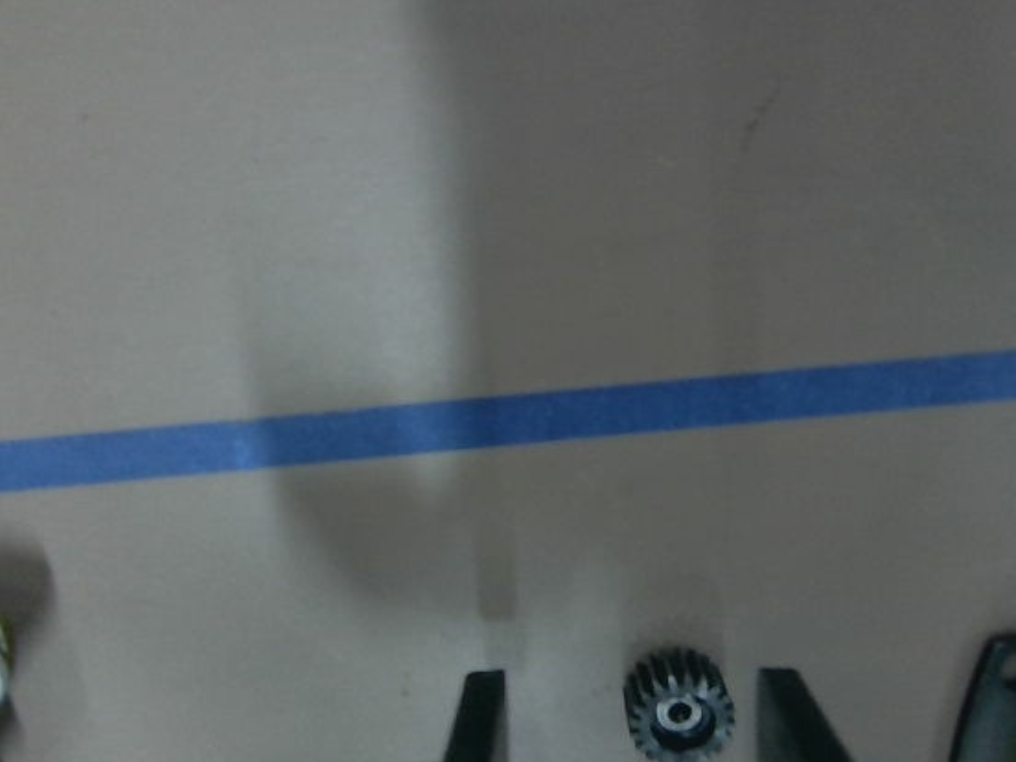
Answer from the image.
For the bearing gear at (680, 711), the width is 21 millimetres.
